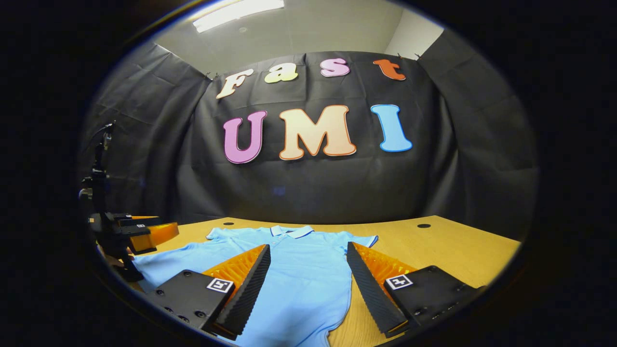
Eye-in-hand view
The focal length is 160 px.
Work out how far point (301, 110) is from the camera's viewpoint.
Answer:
0.744 m
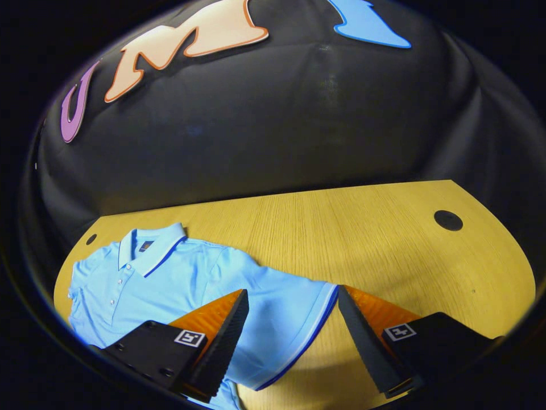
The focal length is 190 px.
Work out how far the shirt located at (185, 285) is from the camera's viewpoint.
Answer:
0.192 m
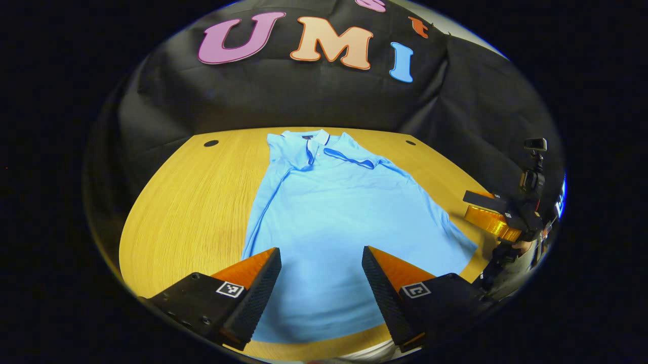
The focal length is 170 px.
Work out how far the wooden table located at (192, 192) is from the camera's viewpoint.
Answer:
0.237 m
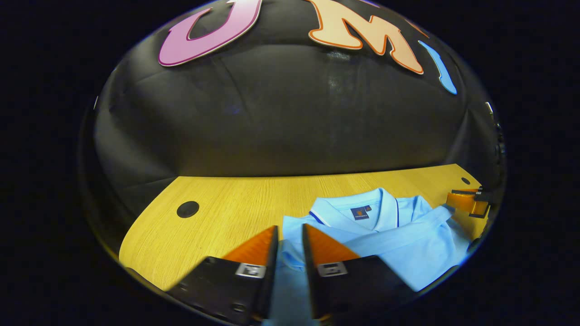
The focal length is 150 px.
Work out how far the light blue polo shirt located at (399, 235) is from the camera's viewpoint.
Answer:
0.144 m
